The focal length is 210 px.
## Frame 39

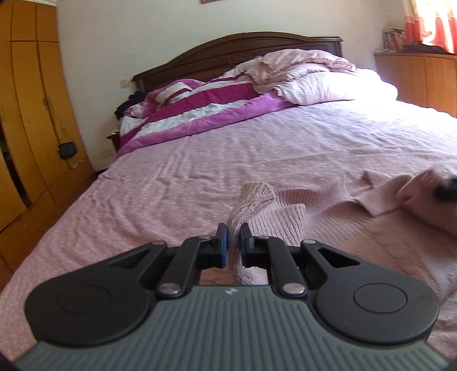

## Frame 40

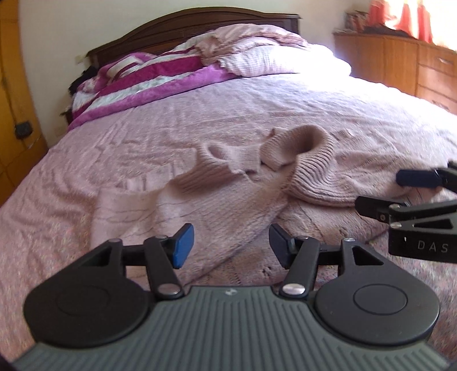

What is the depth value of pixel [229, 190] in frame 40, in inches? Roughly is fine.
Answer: roughly 9 in
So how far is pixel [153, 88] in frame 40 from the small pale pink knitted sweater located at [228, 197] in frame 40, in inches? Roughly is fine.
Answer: roughly 40 in
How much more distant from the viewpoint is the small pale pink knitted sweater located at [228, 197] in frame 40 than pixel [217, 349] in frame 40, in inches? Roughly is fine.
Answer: roughly 7 in
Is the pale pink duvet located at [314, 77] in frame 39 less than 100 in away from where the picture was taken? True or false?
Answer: true
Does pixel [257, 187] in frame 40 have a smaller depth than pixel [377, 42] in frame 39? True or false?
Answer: true
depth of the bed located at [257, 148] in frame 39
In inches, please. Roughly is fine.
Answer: roughly 24 in
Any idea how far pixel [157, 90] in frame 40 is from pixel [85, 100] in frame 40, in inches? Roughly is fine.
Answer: roughly 36 in
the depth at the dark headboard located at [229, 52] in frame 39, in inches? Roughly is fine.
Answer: roughly 67 in
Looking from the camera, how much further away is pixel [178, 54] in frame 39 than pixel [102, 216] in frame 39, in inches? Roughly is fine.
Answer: roughly 51 in
